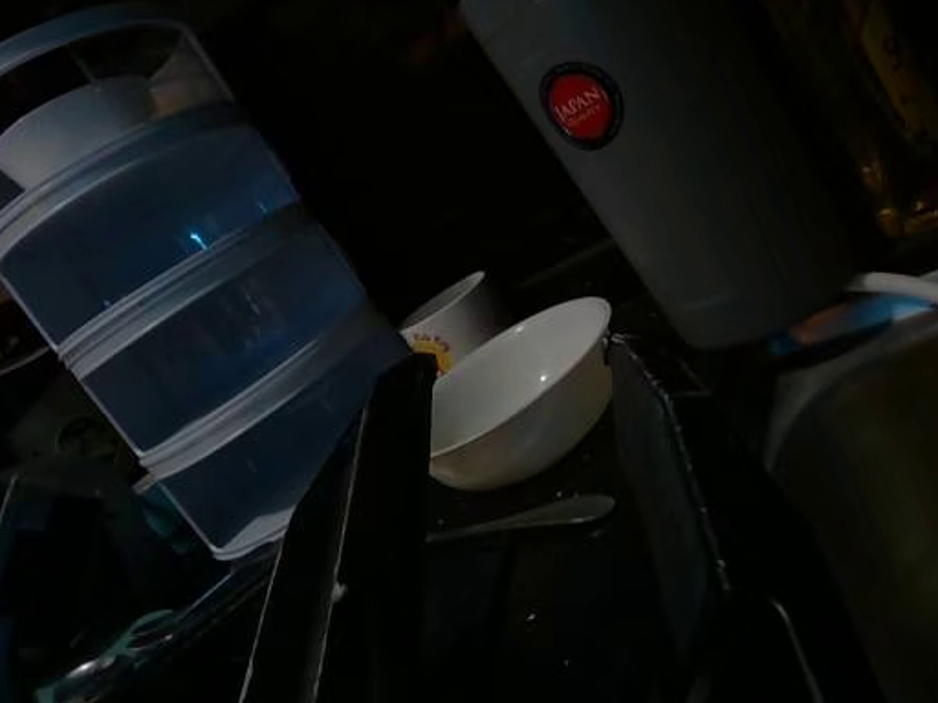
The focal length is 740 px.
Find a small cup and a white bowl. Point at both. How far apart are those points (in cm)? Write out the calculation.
Small cup: at (462, 317), depth ~ 58.4 cm
White bowl: at (72, 125), depth ~ 55.2 cm
Difference in the image plane ~ 32.9 cm
Depth difference = 58.4 - 55.2 = 3.2 cm
Straight-line distance = sqrt(difference in the image plane**2 + depth difference**2) = sqrt(32.9**2 + 3.2**2) = 33.1 cm
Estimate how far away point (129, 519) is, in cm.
61.6
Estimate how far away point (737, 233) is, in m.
0.390
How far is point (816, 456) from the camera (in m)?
0.368
